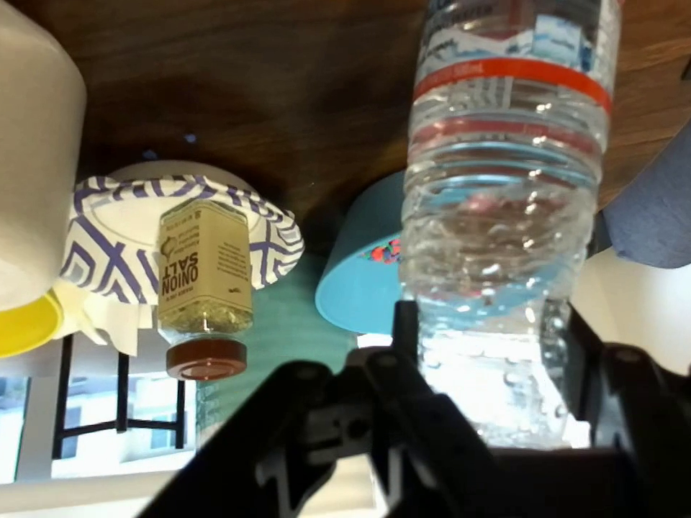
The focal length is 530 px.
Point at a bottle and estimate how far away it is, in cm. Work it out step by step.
Position in the image: (513, 92)
Edge pixels: (404, 205), (591, 226)
Size in pixels = sqrt((591 - 404)**2 + (226 - 205)**2) = 188 px
Physical size ~ 5.7 cm
Distance from the camera = focal length * physical size / size in pixels = 530 * 5.7 / 188 = 16.1 cm
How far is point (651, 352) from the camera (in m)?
1.261
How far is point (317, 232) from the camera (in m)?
0.367
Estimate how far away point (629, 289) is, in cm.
131.5
